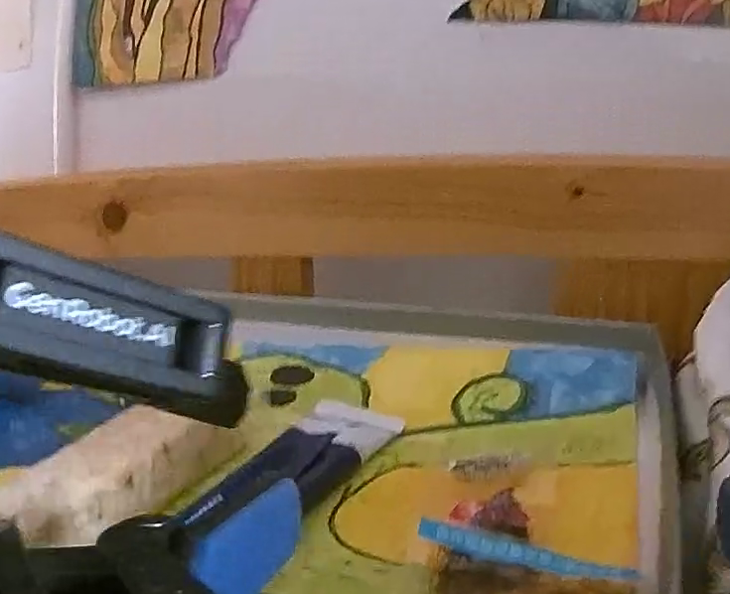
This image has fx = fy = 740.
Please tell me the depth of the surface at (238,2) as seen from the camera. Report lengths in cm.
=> 48.1
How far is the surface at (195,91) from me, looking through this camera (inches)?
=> 19.7
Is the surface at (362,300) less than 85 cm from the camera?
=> Yes
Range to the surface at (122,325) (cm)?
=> 13.0
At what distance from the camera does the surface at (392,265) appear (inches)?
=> 16.3
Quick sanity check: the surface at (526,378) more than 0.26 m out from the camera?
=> Yes
